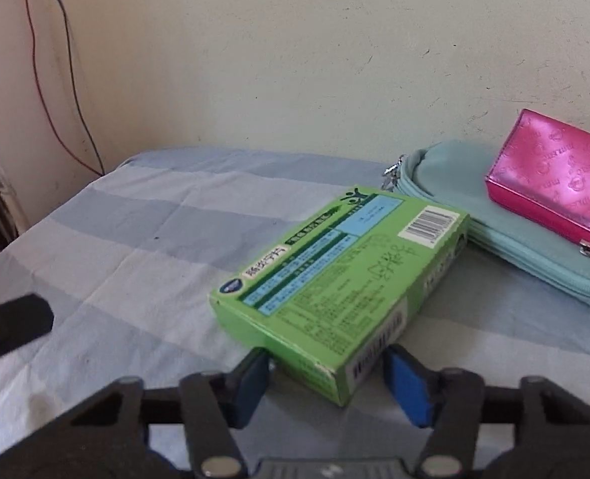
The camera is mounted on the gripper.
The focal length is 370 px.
Q: distance camera the spot at pixel (458, 117)
Report lengths in centimeters. Number only.
A: 26.1
Q: Is the distance from the camera to the spot at pixel (327, 117) greater than the distance to the spot at pixel (581, 153)?
A: Yes
Q: What is the depth value of the spot at pixel (463, 408), in centimeters? Number only.
A: 7.1
